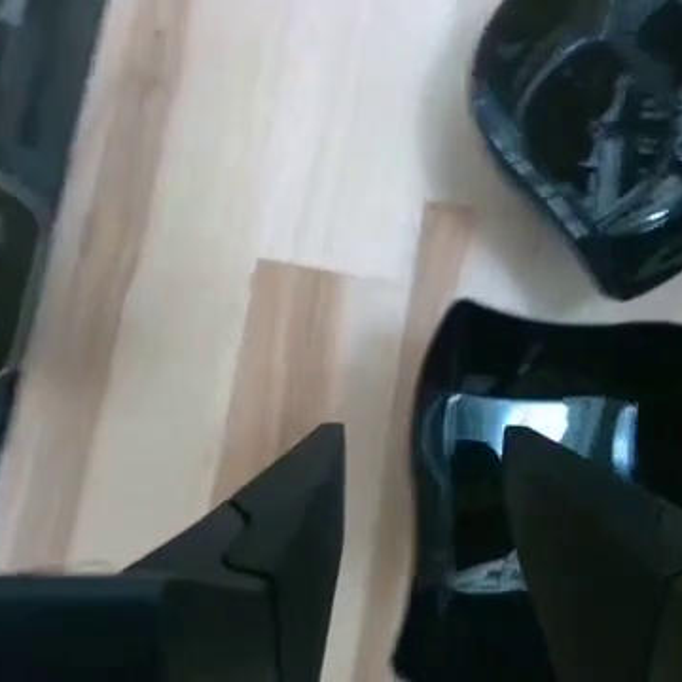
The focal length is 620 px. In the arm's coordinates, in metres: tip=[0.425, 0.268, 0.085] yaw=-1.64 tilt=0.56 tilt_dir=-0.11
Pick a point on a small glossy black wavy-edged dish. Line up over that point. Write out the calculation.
Small glossy black wavy-edged dish: at (628, 88)
Where the gripper would land: (398, 457)
Error right in the picture ≈ 0.060 m
Error up in the picture ≈ 0.098 m
Picture right, in the arm's axes = (cos(yaw), sin(yaw)) = (cos(-1.64), sin(-1.64)) = (-0.069, -0.998)
Picture up, in the arm's axes = (-sin(yaw), cos(yaw)) = (0.998, -0.069)
Move = error right × picture right + error up × picture up = 0.060 × (-0.069, -0.998) + 0.098 × (0.998, -0.069) = (0.094, -0.067) m
Target = tip + move = (0.425, 0.268) + (0.094, -0.067) = (0.519, 0.201) m
Length of the move = √(0.094² + (-0.067)²) = 0.115 m
Lined up before moving (within 0.02 m)? 0.115 ≥ 0.02, so no
